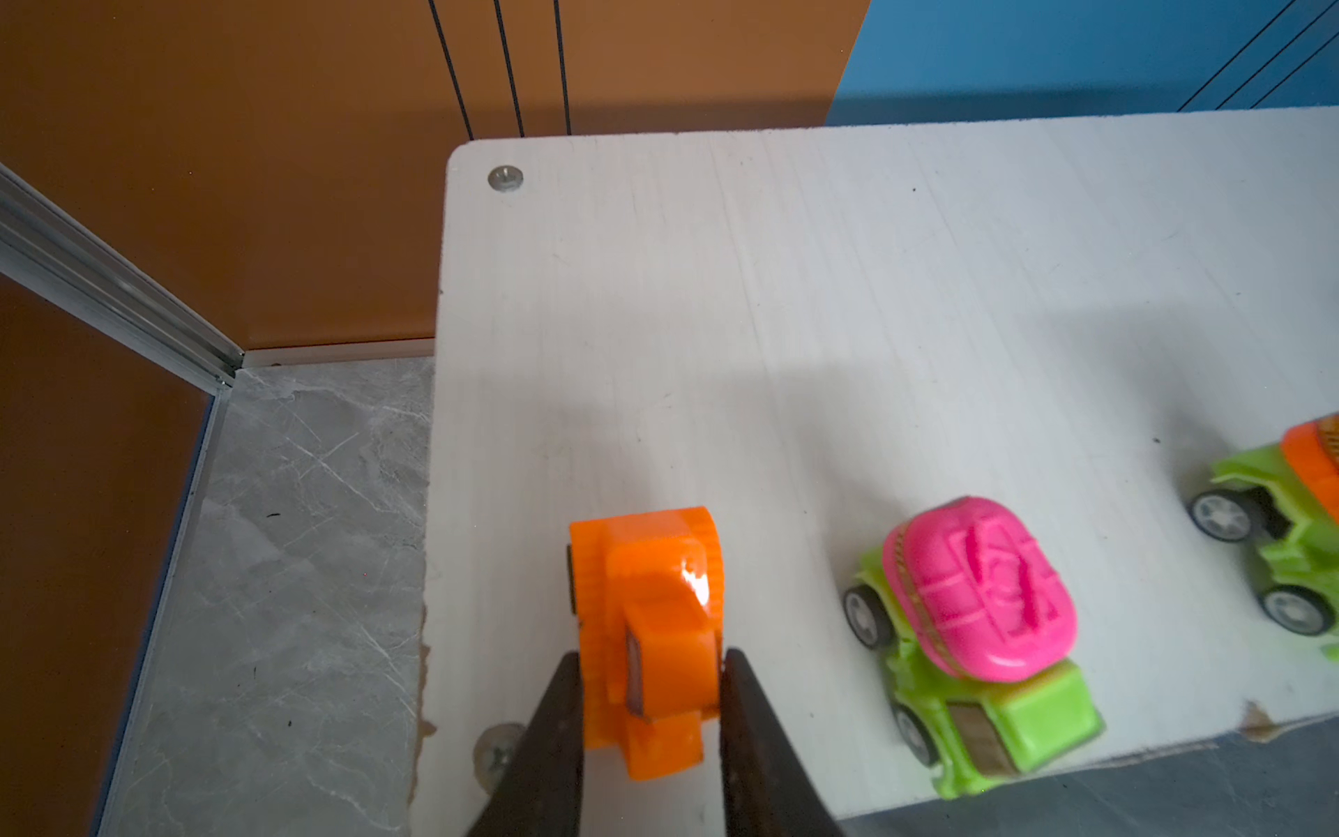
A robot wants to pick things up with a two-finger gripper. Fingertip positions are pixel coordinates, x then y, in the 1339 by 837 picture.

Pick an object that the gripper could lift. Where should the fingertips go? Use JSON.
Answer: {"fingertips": [[898, 493], [1017, 830]]}

